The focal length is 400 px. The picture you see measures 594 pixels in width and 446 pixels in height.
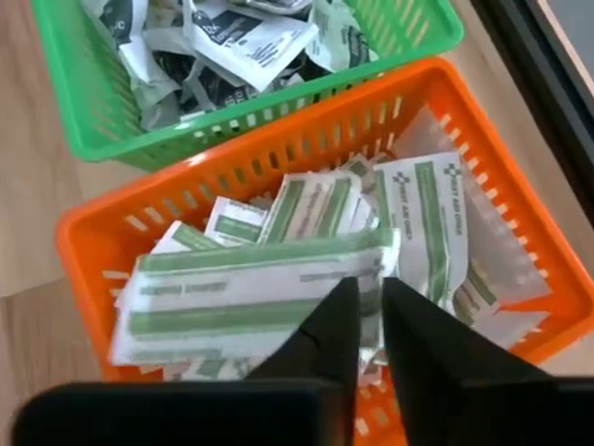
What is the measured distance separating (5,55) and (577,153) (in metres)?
0.295

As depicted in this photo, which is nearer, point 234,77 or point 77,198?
point 234,77

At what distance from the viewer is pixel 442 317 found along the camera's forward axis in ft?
0.250

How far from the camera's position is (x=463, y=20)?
0.712 ft

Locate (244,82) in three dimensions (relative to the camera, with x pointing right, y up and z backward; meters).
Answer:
(-0.020, 0.055, -0.158)

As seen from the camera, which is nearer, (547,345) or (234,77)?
(547,345)

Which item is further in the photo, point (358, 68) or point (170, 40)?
point (170, 40)

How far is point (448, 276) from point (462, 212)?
25mm

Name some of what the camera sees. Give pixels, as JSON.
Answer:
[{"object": "orange mesh basket", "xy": [95, 229]}, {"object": "long green-and-white paper strip", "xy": [248, 284]}]

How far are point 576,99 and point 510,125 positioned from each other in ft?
0.105

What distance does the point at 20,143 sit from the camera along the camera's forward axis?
20.8 cm

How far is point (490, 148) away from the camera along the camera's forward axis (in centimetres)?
14.0

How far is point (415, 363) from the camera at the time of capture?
0.074m

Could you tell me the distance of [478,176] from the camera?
0.149 meters

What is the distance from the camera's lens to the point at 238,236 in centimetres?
14.5

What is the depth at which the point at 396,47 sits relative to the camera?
190 millimetres

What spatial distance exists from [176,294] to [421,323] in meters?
0.083

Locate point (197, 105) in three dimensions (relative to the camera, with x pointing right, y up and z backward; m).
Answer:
(-0.045, 0.054, -0.189)
